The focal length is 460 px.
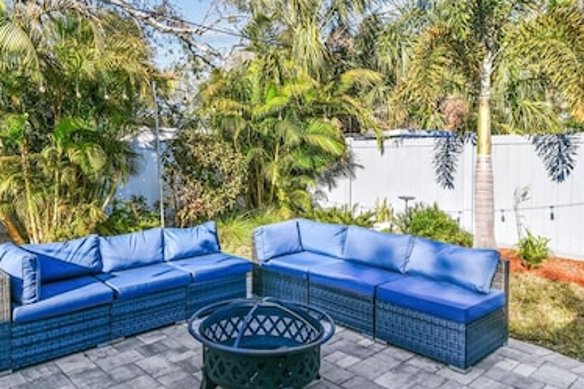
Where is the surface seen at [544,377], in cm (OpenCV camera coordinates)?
(192, 140, 379)

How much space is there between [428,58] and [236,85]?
3.51 metres

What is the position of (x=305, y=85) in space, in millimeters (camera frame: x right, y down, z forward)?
(215, -2017, 8372)

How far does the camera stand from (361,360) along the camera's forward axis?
13.0ft

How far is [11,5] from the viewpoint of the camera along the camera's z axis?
222 inches

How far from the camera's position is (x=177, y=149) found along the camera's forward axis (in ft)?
27.3

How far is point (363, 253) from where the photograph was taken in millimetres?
4963

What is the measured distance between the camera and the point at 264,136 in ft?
29.3

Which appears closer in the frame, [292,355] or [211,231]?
[292,355]

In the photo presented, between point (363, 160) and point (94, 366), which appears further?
point (363, 160)

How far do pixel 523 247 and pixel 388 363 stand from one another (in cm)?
408

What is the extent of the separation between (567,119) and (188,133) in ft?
31.6

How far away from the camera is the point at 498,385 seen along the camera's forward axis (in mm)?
3647

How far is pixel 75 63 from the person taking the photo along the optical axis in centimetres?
546

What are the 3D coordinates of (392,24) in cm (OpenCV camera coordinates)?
(206, -356, 963)

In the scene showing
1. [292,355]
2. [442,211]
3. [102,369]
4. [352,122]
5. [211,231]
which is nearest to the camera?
[292,355]

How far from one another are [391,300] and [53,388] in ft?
9.21

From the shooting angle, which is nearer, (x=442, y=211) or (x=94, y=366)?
(x=94, y=366)

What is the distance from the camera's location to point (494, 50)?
677 cm

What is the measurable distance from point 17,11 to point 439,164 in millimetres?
7056

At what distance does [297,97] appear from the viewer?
29.0ft

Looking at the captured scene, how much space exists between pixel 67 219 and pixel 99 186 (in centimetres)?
78

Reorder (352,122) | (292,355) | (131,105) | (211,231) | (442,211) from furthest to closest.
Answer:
(352,122) > (442,211) > (131,105) > (211,231) > (292,355)
